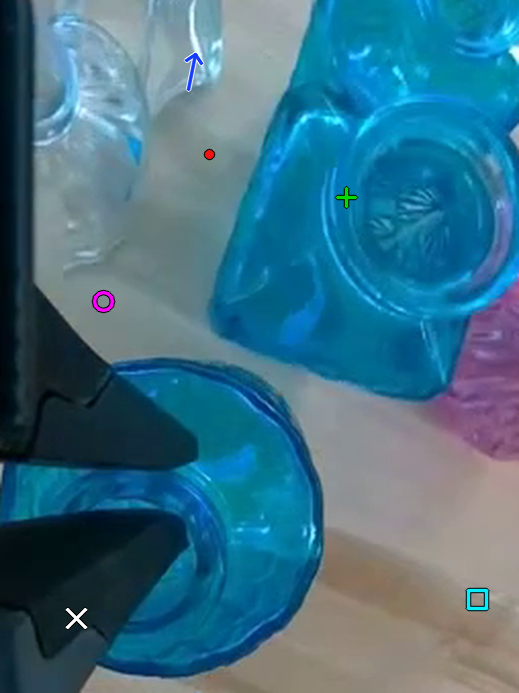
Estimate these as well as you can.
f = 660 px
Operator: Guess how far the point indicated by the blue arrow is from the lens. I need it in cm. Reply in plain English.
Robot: It's 25.7 centimeters away.
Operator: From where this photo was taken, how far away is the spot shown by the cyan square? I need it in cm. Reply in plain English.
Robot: The spot shown by the cyan square sits about 42.4 centimeters away.
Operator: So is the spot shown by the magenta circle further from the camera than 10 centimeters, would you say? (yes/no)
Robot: yes
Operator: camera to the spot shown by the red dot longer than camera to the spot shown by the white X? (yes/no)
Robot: yes
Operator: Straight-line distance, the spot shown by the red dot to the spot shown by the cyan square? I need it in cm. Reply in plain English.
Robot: That's roughly 33.6 centimeters.
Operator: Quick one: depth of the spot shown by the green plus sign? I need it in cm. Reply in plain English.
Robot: It's about 16.3 centimeters away.
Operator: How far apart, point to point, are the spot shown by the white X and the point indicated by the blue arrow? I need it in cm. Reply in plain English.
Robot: Around 23.4 centimeters.
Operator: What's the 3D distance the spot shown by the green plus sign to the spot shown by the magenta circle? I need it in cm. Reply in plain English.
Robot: Approximately 11.6 centimeters.
